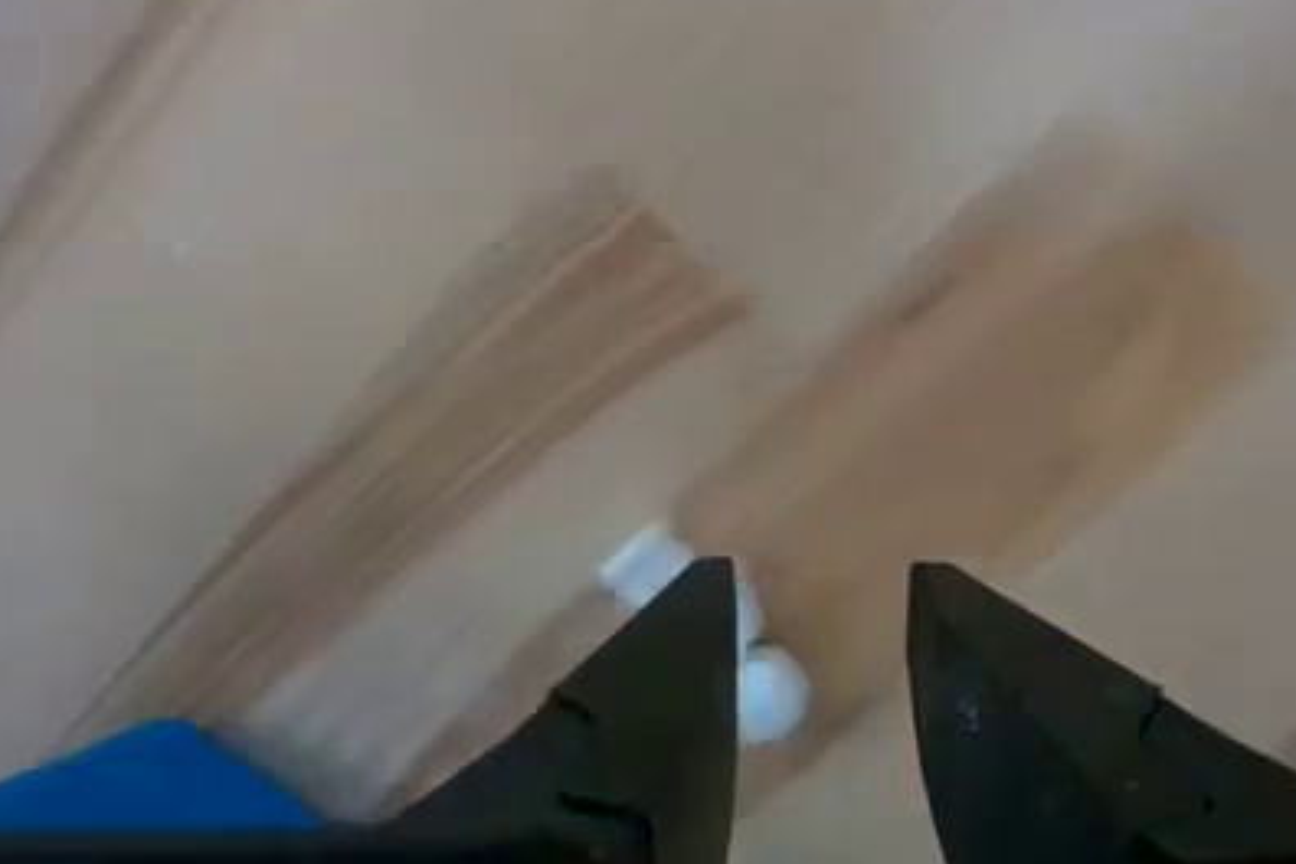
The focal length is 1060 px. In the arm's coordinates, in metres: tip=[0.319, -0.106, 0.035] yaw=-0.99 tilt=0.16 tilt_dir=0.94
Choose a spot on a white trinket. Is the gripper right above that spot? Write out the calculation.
White trinket: pixel (774, 695)
Going straight down, the gripper lands at: (818, 498)
Error right in the image: about -0.006 m
Error up in the image: about -0.028 m
Image right, in the arm's axes = (cos(yaw), sin(yaw)) = (cos(-0.99), sin(-0.99)) = (0.549, -0.836)
Image up, in the arm's axes = (-sin(yaw), cos(yaw)) = (0.836, 0.549)
Move = error right * image right + error up * image up = -0.006 * (0.549, -0.836) + (-0.028) * (0.836, 0.549) = (-0.027, -0.010) m
New position = tip + move = (0.319, -0.106) + (-0.027, -0.010) = (0.292, -0.116) m
Length of the move = sqrt((-0.027)^2 + (-0.010)^2) = 0.029 m
Lined up (within 0.02 m)? 0.029 >= 0.02, so no
